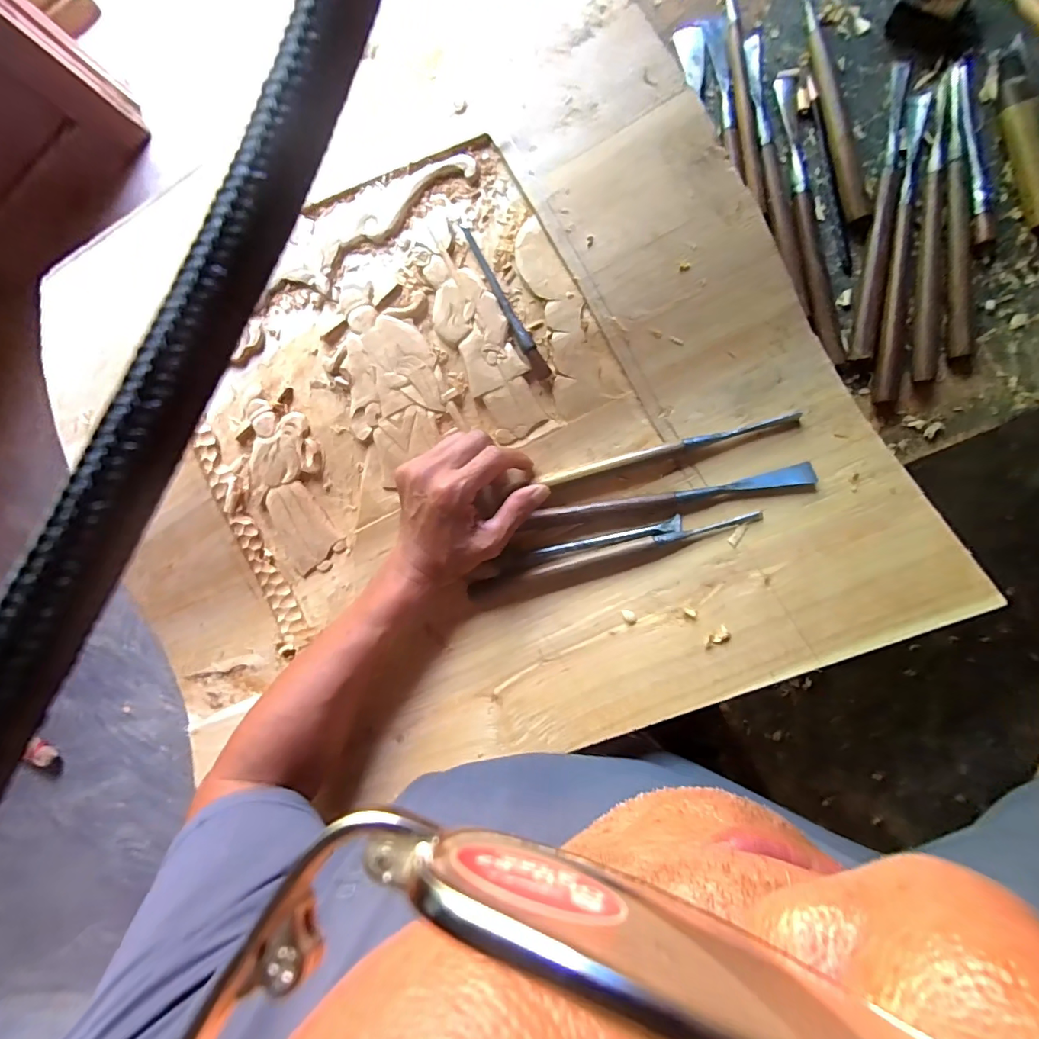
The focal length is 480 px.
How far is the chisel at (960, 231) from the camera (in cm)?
39.2
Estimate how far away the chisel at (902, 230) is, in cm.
40.1
